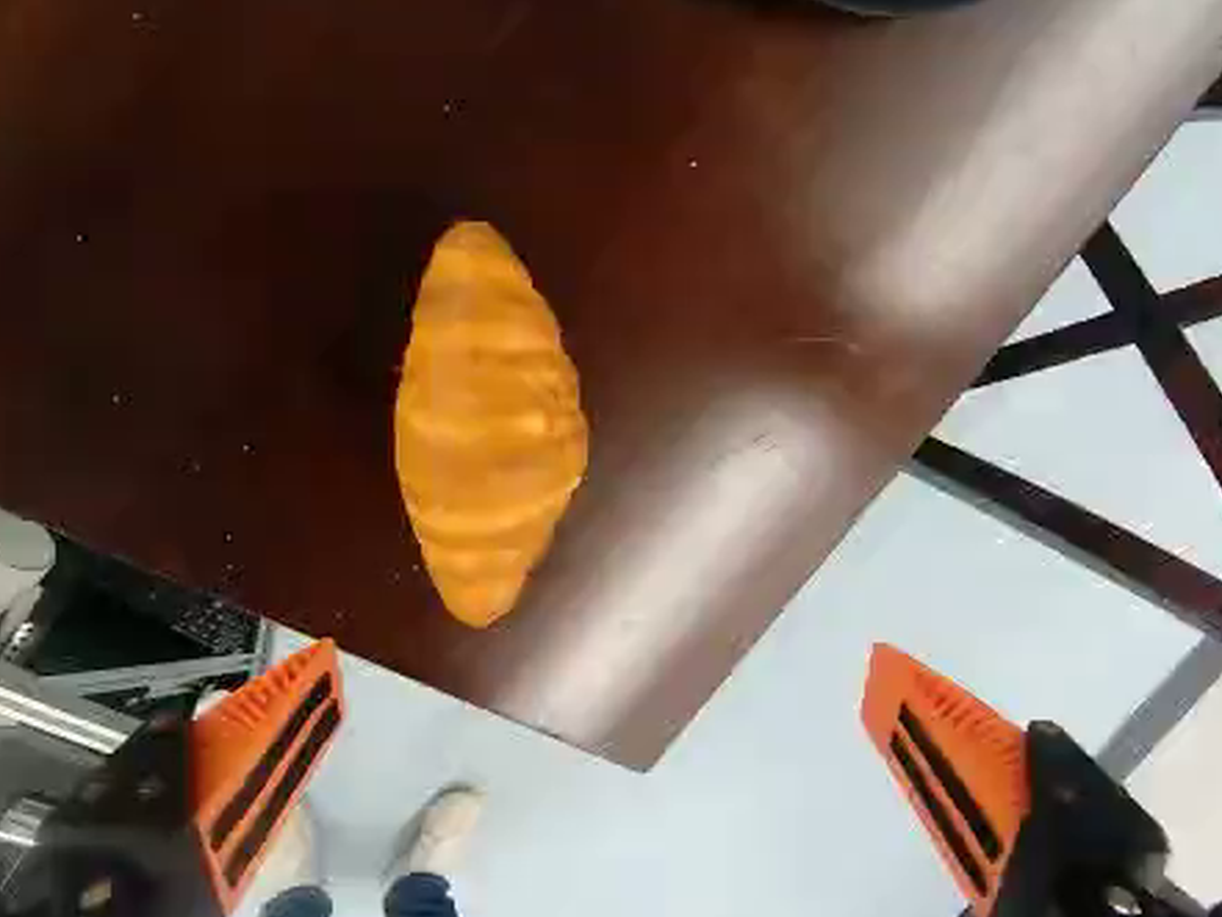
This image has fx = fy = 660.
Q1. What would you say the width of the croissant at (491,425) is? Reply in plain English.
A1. In reality, the croissant at (491,425) is 65 millimeters wide.

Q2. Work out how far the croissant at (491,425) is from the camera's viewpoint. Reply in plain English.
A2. Looking through the camera, the croissant at (491,425) is about 211 millimeters away.

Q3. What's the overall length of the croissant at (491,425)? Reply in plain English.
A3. Based on the photo, the length of the croissant at (491,425) is estimated at 144 millimeters.

